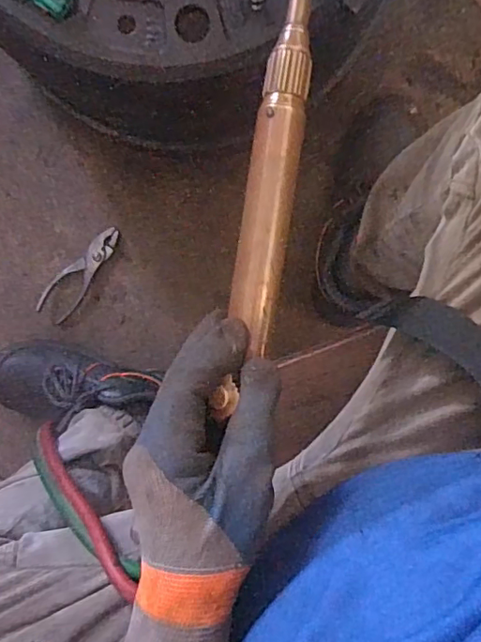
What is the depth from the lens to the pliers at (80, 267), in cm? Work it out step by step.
Opposite edges: (121, 235), (53, 322)
Real size across the line of sight ≈ 14.3 cm
Size in pixels = √((121 - 53)² + (322 - 235)²) = 110 px
Focal length ≈ 540 px
Distance = focal length × real size / size in pixels = 540 × 14.3 / 110 = 70.2 cm
